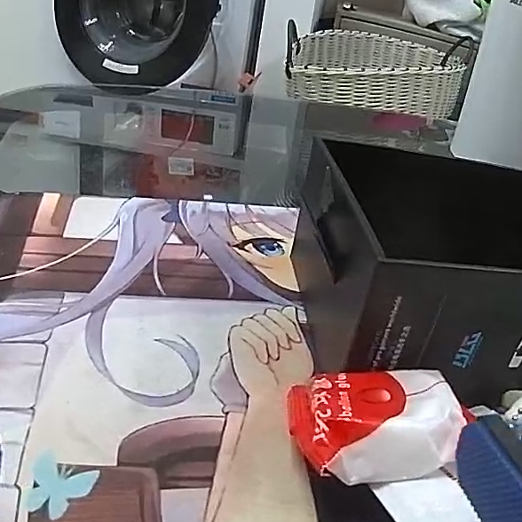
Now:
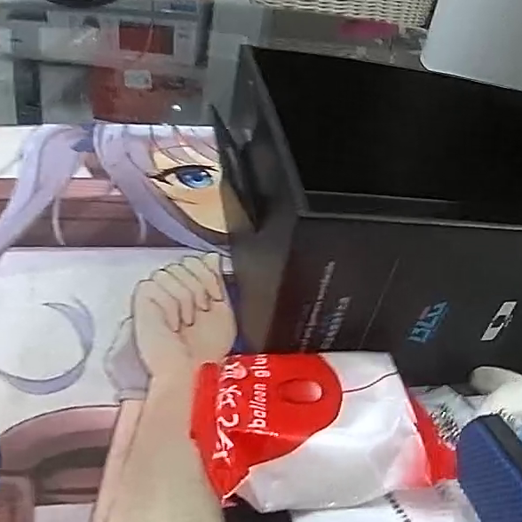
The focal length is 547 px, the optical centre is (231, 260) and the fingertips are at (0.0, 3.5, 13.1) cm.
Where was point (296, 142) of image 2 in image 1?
[368, 211]
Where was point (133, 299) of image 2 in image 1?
[229, 339]
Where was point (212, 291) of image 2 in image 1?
[292, 335]
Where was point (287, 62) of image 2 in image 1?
[347, 151]
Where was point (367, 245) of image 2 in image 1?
[425, 285]
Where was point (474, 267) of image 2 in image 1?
[503, 305]
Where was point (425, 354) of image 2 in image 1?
[465, 377]
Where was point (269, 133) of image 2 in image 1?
[346, 204]
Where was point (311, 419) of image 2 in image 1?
[384, 412]
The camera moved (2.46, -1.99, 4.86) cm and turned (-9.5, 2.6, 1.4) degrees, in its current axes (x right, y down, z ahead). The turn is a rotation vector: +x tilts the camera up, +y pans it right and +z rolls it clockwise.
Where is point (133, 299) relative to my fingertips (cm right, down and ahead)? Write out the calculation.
Match in image 1: (229, 339)
Lens distortion: small
Without the rotation = (229, 339) rotated by (9.5, -2.6, -1.4) degrees = (205, 248)
Shift in x = 205 − 133 = 72 px
Pixels from centre = 205 − 231 = -26 px
Depth = (focal length × move right − pixels from centre × move ahead) / shift = (547 × 2.46 − (-26) × 4.86) / 72 = (1345.62 − (-126.36)) / 72 = 1471.98 / 72 = 20.4 cm
Right of the camera = (x − centre x) × depth / focal length = (133 − 231) × 20.4 / 547 = -3.7 cm
Down from the camera = (y − centre y) × depth / focal length = (299 − 260) × 20.4 / 547 = 1.5 cm
Offset = (right, down, depth) − fingertips = (-3.7, 1.5, 20.4) − (0.0, 3.5, 13.1) = (-3.7, -2.0, 7.3) cm
If I closed now, would that point be between the fingertips? no
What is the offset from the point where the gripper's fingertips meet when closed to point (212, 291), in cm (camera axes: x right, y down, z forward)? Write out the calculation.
Match in image 1: (292, 335)
Lens distortion: small
Without the rotation = (292, 335) rotated by (9.5, -2.6, -1.4) degrees = (267, 243)
Shift in x = 267 − 212 = 55 px
Pixels from centre = 267 − 231 = 36 px
Depth = (focal length × move right − pixels from centre × move ahead) / shift = (547 × 2.46 − 36 × 4.86) / 55 = (1345.62 − 174.96) / 55 = 1170.66 / 55 = 21.3 cm
Right of the camera = (x − centre x) × depth / focal length = (212 − 231) × 21.3 / 547 = -0.7 cm
Down from the camera = (y − centre y) × depth / focal length = (291 − 260) × 21.3 / 547 = 1.2 cm
Offset = (right, down, depth) − fingertips = (-0.7, 1.2, 21.3) − (0.0, 3.5, 13.1) = (-0.7, -2.3, 8.2) cm
If I closed now, would that point be between the fingertips? no
